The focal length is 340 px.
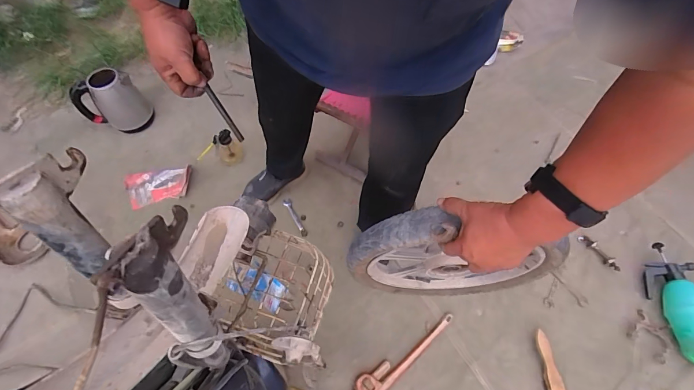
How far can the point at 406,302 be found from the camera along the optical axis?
1046 mm

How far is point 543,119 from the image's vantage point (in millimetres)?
1379

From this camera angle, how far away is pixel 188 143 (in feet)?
4.327

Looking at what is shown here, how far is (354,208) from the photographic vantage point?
1191mm

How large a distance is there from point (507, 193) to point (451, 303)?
442 millimetres

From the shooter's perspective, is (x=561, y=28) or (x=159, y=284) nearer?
(x=159, y=284)

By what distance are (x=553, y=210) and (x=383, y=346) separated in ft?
2.500

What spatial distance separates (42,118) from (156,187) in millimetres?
597

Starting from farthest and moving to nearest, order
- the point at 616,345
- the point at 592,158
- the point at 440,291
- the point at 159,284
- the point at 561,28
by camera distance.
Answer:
the point at 561,28
the point at 616,345
the point at 440,291
the point at 592,158
the point at 159,284

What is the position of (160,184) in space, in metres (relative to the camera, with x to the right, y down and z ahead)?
(-0.651, -0.036, 1.180)

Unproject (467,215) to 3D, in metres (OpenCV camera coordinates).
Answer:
(0.163, 0.028, 0.460)

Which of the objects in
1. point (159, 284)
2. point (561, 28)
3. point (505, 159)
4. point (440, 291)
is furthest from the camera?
point (561, 28)

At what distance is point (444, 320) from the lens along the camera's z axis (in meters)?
1.023

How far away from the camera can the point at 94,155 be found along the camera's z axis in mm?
1242

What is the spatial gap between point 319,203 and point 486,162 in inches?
26.27

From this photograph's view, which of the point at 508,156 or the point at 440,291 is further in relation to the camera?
the point at 508,156

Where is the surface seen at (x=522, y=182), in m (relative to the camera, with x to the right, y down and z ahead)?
(0.626, -0.043, 1.216)

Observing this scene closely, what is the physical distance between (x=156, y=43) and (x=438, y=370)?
3.324 feet

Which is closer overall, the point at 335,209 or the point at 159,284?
the point at 159,284

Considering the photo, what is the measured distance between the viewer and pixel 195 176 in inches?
45.74

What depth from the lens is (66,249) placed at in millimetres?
313

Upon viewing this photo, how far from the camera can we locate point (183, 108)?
4.382 ft

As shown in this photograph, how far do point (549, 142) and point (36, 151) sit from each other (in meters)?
1.944
